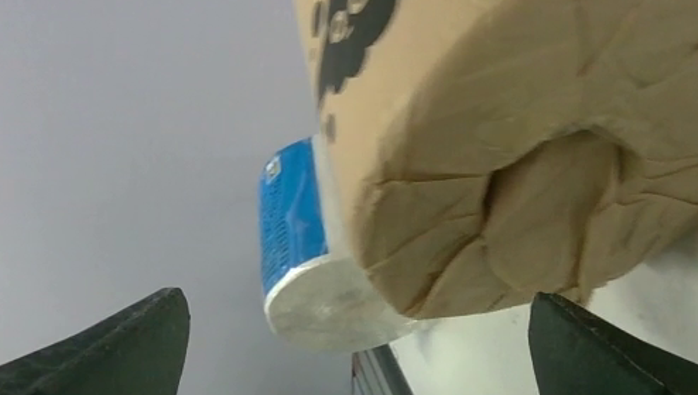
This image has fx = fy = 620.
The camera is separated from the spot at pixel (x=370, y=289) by 35.2cm.
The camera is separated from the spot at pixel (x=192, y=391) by 61.7cm.
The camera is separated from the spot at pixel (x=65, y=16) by 50.8cm.
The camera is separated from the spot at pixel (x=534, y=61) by 11.3cm.
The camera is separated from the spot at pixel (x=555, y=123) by 12.4cm.
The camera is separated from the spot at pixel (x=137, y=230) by 56.3cm.
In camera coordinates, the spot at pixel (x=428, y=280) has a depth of 15.7cm.
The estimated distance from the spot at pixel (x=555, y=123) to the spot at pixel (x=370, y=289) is 24.0cm.
